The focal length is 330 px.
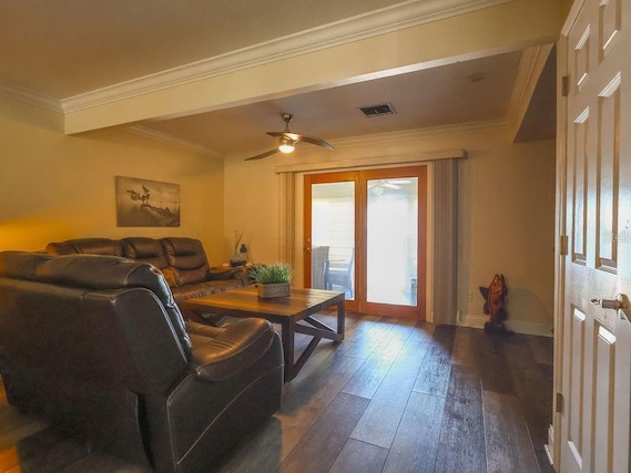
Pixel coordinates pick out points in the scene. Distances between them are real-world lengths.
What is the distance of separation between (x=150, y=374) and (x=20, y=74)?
3.11m

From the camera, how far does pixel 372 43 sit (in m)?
2.06

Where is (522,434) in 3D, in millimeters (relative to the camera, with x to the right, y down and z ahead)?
(1156, 1107, 1846)

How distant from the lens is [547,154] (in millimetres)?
3633

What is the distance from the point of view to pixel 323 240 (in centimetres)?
488

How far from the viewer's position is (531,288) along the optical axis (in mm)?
3744

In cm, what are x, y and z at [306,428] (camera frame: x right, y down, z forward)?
(-5, 110, 189)

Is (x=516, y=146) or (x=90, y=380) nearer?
(x=90, y=380)

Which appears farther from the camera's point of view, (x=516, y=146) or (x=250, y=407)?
(x=516, y=146)

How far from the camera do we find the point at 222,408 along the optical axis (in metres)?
1.58

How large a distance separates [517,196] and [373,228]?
172 centimetres

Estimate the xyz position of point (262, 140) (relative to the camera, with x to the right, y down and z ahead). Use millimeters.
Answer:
(-762, -1377, 4703)

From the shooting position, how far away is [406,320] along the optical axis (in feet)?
13.8

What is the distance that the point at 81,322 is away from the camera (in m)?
1.30

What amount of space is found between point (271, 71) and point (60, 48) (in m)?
1.55

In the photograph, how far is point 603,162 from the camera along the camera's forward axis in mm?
1085

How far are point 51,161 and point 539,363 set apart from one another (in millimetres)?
5078

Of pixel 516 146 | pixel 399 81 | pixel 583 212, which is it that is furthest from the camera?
pixel 516 146

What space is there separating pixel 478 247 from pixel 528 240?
513 millimetres

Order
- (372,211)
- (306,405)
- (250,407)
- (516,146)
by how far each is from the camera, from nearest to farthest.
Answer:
(250,407) < (306,405) < (516,146) < (372,211)

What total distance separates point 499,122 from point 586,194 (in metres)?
2.96

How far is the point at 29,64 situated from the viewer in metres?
2.66

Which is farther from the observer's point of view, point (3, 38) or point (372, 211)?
point (372, 211)
